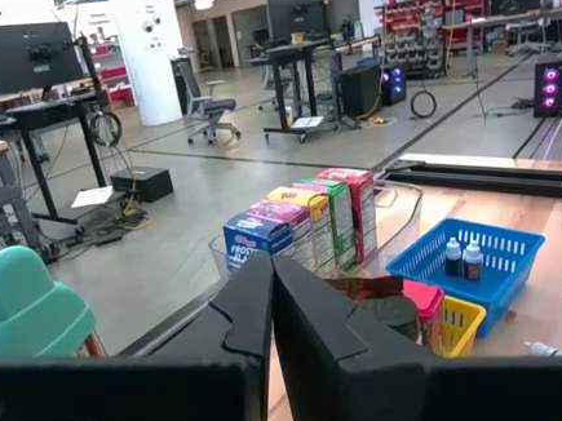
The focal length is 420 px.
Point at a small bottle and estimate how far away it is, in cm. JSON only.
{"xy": [470, 252], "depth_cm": 48.9}
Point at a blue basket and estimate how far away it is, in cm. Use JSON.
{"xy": [508, 246], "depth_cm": 47.8}
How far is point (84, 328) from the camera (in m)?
0.244
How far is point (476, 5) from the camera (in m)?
4.028
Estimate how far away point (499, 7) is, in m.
3.982
